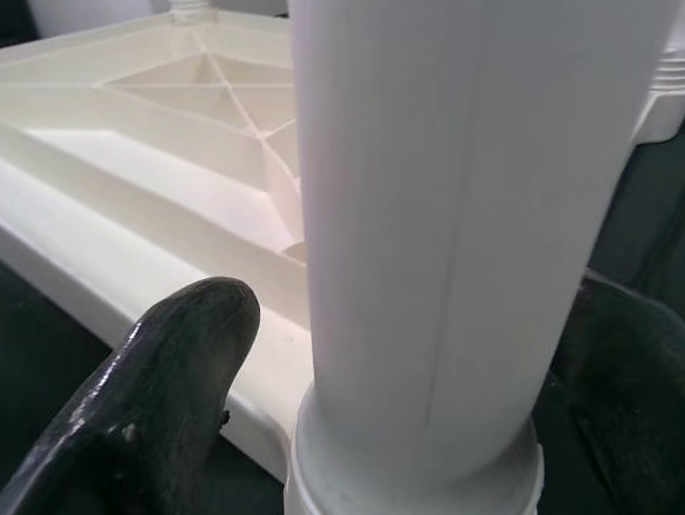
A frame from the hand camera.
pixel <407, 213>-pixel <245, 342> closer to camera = pixel <407, 213>
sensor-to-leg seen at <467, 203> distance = 49 mm
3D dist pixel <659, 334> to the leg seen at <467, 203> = 38 mm
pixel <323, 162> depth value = 53 mm
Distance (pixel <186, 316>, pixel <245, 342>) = 20 mm
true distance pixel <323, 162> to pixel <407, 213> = 11 mm
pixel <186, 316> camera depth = 74 mm
